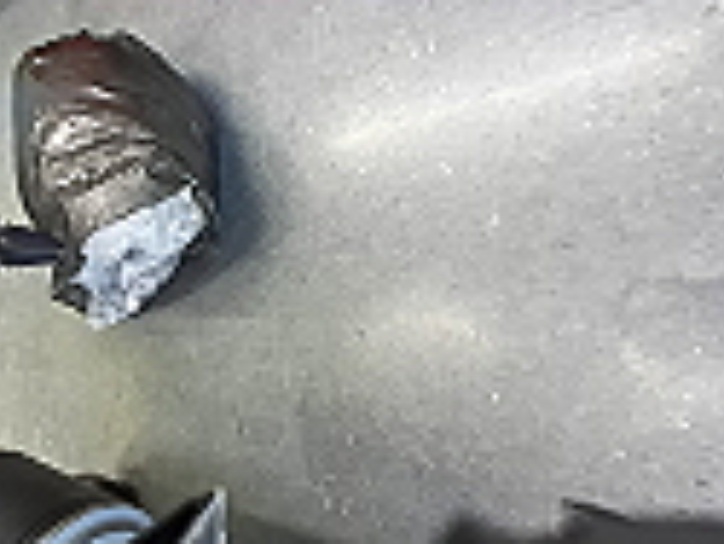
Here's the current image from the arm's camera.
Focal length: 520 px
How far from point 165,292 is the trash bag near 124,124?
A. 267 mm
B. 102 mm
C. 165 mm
A.
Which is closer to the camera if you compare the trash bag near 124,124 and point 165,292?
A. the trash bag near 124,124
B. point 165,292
A.
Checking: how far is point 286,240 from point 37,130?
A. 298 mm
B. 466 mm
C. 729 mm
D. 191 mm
A.
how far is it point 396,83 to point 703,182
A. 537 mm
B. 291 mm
B.
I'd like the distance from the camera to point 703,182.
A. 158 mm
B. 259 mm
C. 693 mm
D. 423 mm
D.
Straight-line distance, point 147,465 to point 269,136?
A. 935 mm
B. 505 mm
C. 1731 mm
B.
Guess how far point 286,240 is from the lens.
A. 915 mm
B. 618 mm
B.
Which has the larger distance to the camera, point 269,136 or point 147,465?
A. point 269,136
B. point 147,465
B.
